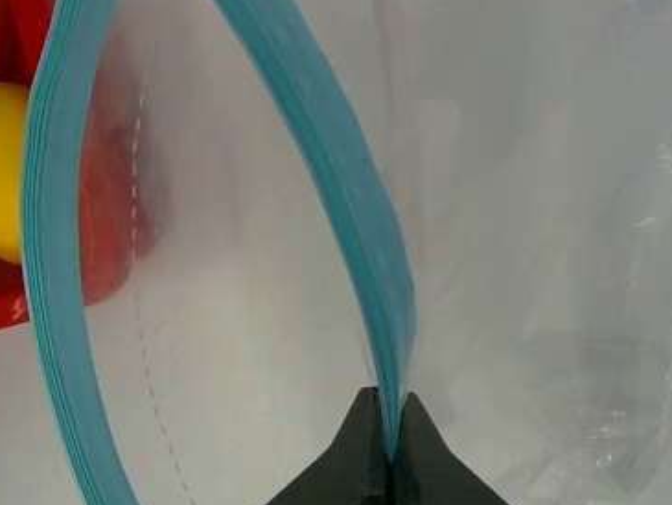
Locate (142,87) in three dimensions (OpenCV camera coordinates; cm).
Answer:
(-9.4, -8.0, 37.1)

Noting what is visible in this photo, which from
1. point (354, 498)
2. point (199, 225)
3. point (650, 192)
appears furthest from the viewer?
point (199, 225)

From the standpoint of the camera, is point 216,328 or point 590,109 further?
point 216,328

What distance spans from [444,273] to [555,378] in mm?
74

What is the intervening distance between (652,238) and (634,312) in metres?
0.036

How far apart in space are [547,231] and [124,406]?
0.235 meters

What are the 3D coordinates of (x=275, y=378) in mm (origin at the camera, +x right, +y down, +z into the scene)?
(-31, 64, 368)

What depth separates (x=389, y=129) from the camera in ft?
1.142

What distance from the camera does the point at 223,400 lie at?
37.4cm

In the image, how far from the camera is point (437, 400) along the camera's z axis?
0.352 metres

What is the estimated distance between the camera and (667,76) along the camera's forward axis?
0.322 meters

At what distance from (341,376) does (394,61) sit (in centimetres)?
15.5

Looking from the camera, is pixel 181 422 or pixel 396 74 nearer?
pixel 396 74

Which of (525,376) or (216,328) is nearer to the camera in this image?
(525,376)

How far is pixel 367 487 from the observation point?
92 millimetres

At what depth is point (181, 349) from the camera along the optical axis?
37.6 cm

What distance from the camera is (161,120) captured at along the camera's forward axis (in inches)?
14.57

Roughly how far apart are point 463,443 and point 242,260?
0.143 meters

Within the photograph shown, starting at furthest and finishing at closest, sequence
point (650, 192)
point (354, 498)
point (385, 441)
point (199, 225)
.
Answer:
point (199, 225), point (650, 192), point (385, 441), point (354, 498)

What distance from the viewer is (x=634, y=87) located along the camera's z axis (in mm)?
325

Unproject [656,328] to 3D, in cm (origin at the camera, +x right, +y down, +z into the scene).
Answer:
(15.2, 3.6, 32.9)

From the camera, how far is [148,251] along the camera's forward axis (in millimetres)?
376
